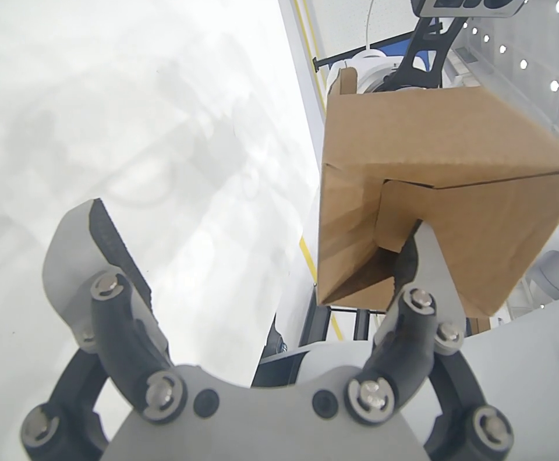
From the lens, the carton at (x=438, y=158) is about 9 cm away.
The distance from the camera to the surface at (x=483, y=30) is 512 cm.
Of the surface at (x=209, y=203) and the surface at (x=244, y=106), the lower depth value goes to the surface at (x=209, y=203).
